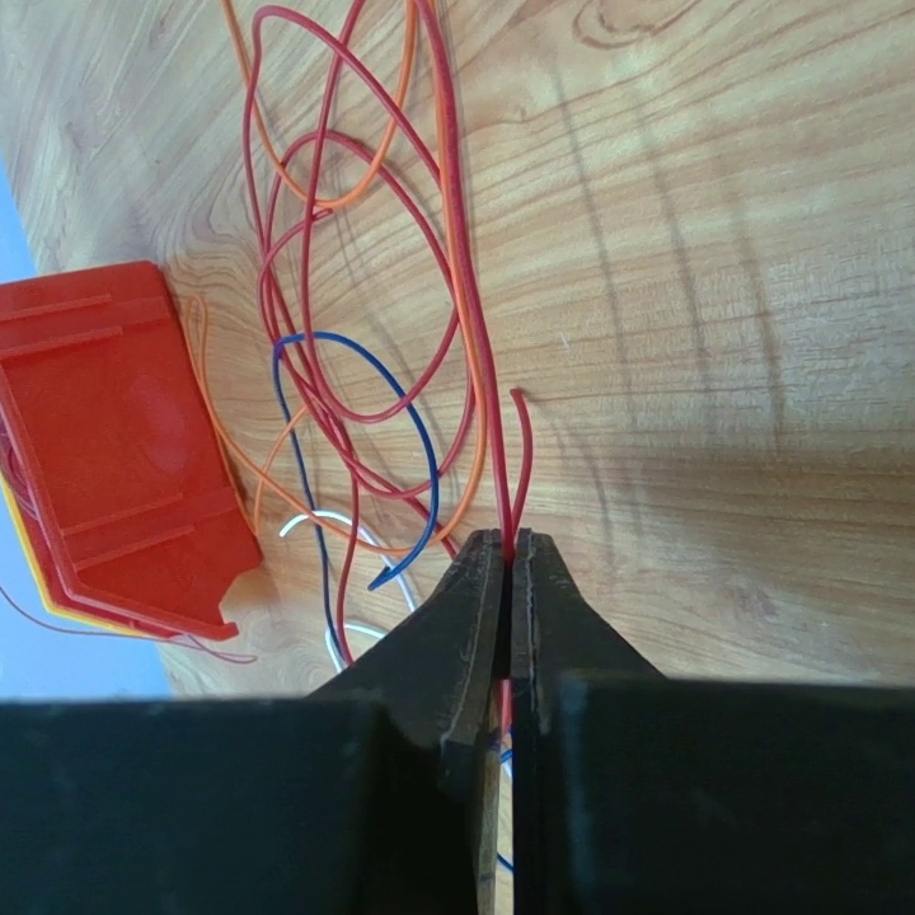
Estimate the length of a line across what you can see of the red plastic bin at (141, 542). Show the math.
True span: about 15.7 cm
Edges: (48, 275), (173, 632)
Apparent span = sqrt((173 - 48)^2 + (632 - 275)^2) = 378 px
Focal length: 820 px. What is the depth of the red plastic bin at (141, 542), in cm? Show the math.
Depth = focal length * true span / apparent span = 820 * 15.7 / 378 = 34.1 cm
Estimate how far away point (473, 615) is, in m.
0.099
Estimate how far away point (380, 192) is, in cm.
19.7
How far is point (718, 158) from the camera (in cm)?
11.8
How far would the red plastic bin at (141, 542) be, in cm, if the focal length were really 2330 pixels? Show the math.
Depth = focal length * true span / apparent span = 2330 * 15.7 / 378 = 96.8 cm
